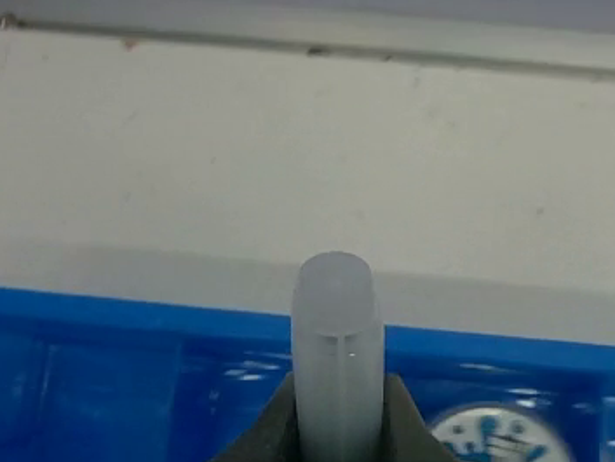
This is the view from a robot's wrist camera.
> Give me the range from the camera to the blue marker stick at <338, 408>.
roughly 10.1cm
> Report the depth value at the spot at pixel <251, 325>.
roughly 23.3cm
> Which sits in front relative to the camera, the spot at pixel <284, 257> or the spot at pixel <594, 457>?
the spot at pixel <594, 457>
